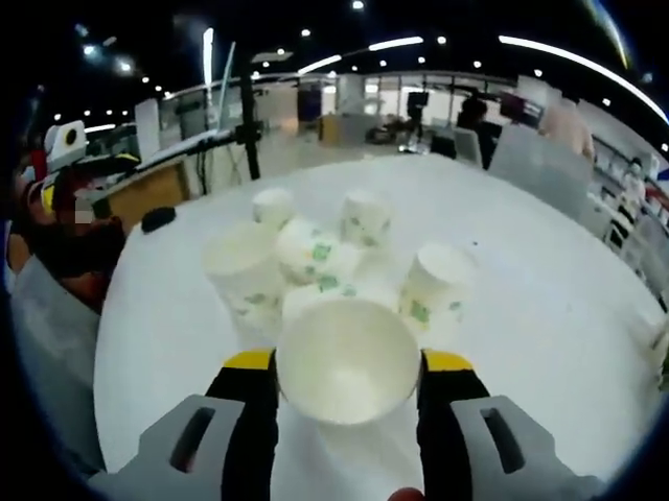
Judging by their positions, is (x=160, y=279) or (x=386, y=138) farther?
(x=386, y=138)

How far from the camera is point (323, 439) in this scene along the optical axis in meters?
0.118

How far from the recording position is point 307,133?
5.200 metres

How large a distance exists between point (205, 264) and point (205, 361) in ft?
0.309

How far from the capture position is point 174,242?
1.031 feet

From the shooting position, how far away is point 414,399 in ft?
0.472

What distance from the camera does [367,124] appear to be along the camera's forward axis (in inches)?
182.69

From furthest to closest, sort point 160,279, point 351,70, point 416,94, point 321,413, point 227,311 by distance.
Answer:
point 351,70 > point 416,94 > point 160,279 > point 227,311 > point 321,413

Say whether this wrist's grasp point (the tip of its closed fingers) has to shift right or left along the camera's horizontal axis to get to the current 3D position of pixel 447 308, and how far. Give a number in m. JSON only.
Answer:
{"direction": "right", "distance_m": 0.066}

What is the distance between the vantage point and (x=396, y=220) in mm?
370

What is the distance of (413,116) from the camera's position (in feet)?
12.625

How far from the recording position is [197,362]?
0.513ft

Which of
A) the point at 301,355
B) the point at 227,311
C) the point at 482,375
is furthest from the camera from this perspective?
the point at 227,311

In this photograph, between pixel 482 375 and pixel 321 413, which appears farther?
pixel 482 375

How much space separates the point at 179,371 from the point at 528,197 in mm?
980

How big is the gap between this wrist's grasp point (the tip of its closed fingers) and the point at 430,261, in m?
0.076

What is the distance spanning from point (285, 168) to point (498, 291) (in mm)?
3636

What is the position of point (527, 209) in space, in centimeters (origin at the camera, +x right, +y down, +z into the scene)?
(53.7, -13.2, 48.4)

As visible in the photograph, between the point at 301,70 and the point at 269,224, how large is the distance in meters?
6.328

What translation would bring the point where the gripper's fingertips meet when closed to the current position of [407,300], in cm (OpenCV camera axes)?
(3.6, -2.0, 3.6)

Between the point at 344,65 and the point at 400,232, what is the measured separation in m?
6.477

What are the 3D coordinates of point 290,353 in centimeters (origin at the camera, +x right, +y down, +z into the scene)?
(-2.5, 4.5, 9.1)

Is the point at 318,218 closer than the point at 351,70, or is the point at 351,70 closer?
the point at 318,218

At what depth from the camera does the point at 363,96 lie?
4.795 metres

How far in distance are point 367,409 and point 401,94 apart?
21.050 feet

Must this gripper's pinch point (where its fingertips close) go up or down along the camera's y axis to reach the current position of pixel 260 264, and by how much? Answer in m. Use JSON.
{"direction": "up", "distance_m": 0.047}

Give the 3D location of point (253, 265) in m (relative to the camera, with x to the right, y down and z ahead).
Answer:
(-0.068, 0.009, 0.154)
